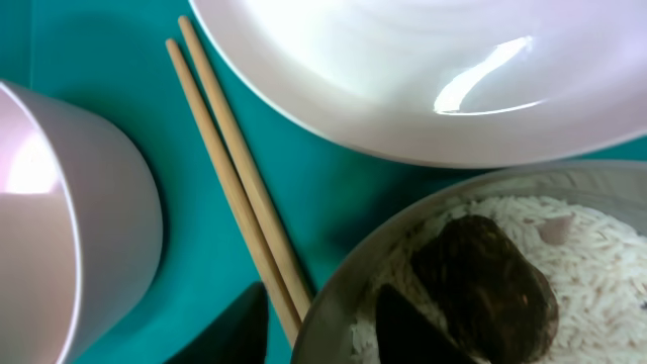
[request] Could the gripper sweep through the whole left half of the photo and hit the part of the plate at column 437, row 82?
1. no
2. yes
[reply] 1
[request] The rice at column 591, row 263 lands on which side, right or left, if the image is flipped side-to-side?
1. left
2. right
[reply] 1
[request] If you covered the half of the photo that doesn't show the part of the teal tray at column 84, row 51, which half would stay visible, right or left?
1. left
2. right
[reply] 1
[request] To set a cup down right next to the rice at column 591, row 263, which side of the image should it go on, left or right?
1. right
2. left
[reply] 1
